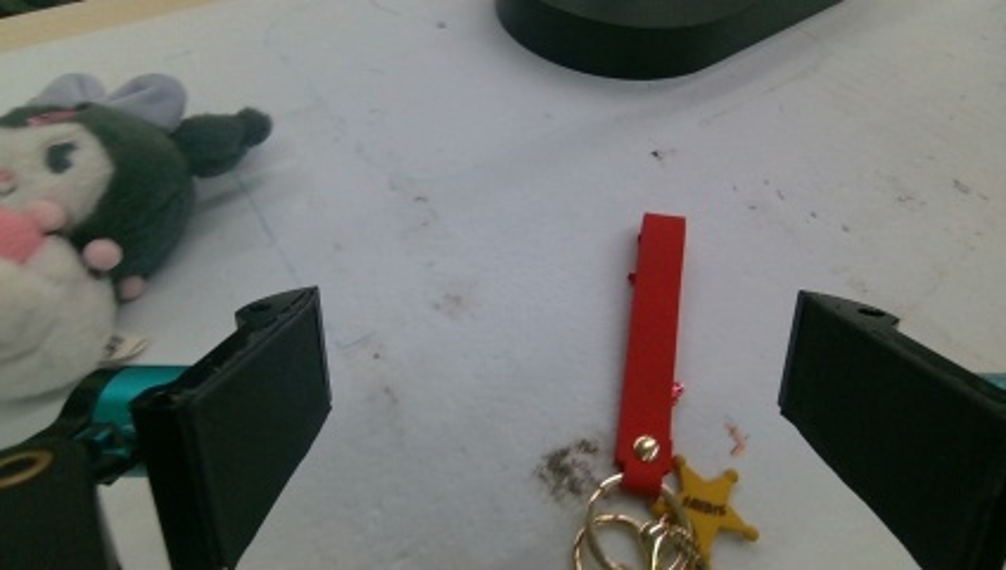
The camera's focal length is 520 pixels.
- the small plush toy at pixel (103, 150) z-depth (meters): 0.161
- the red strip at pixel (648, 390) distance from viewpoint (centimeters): 17.0
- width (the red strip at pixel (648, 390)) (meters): 0.016
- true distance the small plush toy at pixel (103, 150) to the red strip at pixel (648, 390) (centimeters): 19.1
